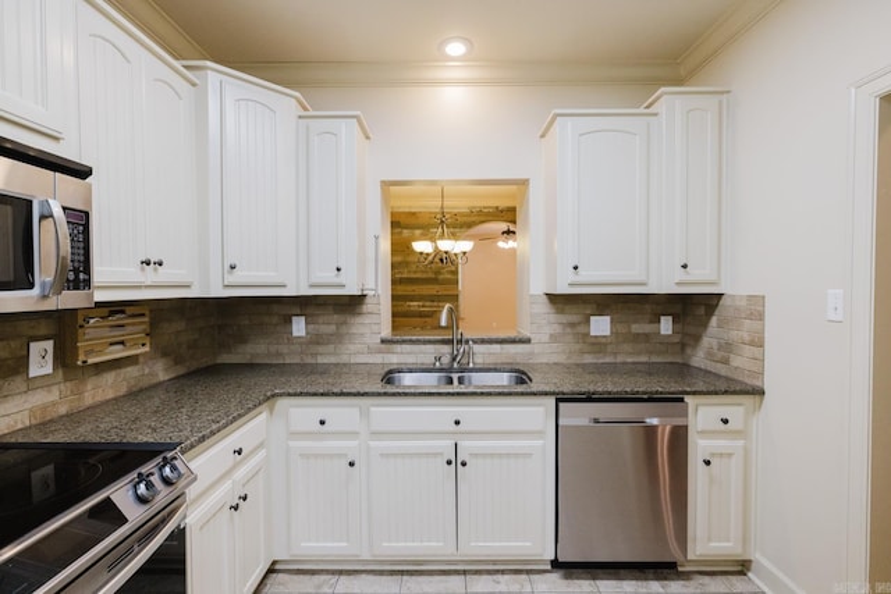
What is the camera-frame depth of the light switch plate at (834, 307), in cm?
159.4
